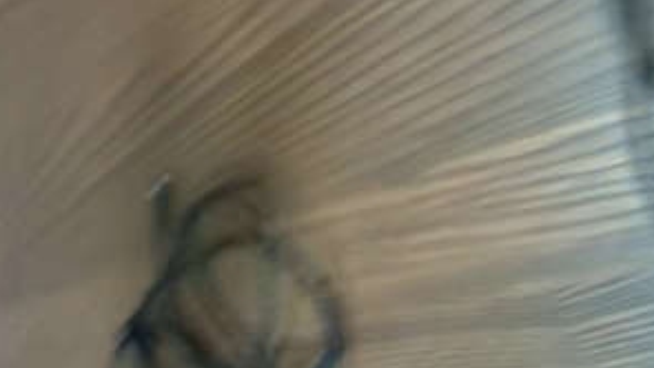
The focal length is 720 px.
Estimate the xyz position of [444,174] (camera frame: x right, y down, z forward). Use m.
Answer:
(0.060, -0.005, 0.354)

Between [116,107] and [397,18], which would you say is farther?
[116,107]

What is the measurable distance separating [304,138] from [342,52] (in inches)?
2.16

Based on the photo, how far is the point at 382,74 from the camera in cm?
36.6

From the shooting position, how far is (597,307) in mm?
317

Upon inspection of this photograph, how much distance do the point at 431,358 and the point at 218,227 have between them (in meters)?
0.16

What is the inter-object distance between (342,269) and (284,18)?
5.57 inches

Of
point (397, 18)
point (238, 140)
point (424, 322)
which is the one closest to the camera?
point (397, 18)

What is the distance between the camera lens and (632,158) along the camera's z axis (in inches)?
11.55

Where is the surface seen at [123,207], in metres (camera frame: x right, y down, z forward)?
(-0.135, 0.016, 0.520)

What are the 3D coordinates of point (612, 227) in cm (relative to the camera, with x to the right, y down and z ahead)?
(12.8, 1.9, 30.5)

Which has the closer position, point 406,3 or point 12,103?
point 406,3

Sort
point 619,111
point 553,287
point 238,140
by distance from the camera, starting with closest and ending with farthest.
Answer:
point 619,111 → point 553,287 → point 238,140

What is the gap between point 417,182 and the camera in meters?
0.37

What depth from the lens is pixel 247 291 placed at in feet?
1.51

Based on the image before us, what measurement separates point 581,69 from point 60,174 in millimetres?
396

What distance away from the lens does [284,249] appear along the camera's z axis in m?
0.43

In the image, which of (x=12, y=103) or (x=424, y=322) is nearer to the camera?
(x=424, y=322)

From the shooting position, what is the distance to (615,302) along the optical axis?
1.020 ft

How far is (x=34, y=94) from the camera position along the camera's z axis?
1.832 feet

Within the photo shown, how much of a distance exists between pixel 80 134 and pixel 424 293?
0.932ft

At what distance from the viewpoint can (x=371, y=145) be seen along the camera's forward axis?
380 mm

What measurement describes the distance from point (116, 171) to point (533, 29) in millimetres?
315
